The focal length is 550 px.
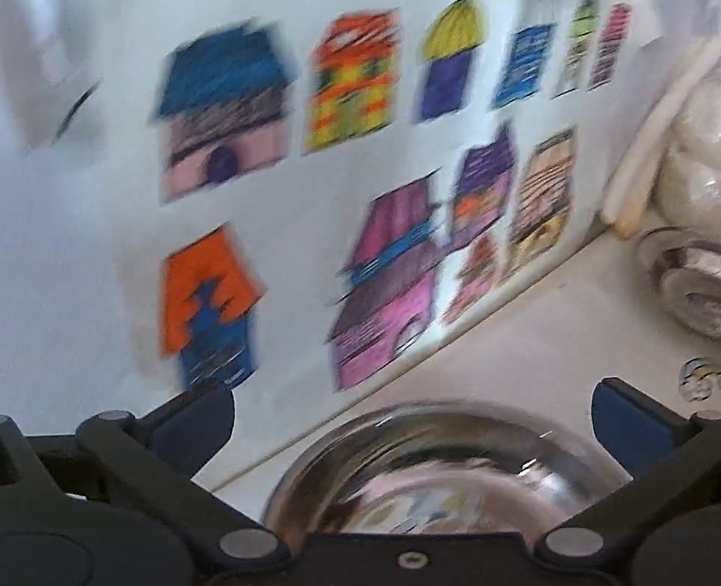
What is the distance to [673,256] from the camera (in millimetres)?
415

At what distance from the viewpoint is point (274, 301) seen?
22.2 cm

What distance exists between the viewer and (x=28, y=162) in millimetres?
126

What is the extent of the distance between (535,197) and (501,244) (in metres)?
0.04

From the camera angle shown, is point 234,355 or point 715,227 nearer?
point 234,355

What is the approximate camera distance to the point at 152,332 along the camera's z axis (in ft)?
0.61

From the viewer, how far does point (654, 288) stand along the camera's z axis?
0.39 meters

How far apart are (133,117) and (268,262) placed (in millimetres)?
82

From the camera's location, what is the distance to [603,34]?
1.001 feet

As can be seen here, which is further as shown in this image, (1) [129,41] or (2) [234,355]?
(2) [234,355]

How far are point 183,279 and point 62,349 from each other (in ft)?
0.16

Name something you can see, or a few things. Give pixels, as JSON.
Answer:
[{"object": "large steel bowl", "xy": [444, 470]}]

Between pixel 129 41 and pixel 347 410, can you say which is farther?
pixel 347 410

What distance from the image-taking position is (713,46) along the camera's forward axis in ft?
1.36

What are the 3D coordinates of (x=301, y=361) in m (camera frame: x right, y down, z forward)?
(-0.027, 0.032, 0.255)

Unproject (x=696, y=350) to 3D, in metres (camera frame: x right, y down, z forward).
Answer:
(0.237, 0.045, 0.342)

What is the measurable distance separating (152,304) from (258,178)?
2.20 inches

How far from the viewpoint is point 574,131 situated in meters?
0.35
